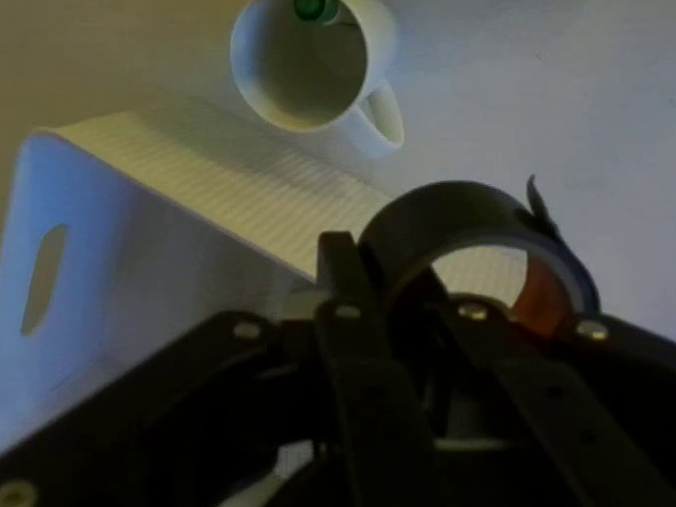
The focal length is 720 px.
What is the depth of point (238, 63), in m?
0.404
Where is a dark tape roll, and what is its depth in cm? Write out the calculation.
Position in the image: (446, 217)
Opposite edges: (358, 244), (566, 246)
Span in the image = √((566 − 358)² + (246 − 244)²) = 208 px
Physical span ≈ 4.3 cm
Depth = focal length × physical span ÷ span in the image = 720 × 4.3 ÷ 208 = 14.9 cm
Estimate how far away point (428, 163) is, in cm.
48.0
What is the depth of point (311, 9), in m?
0.352
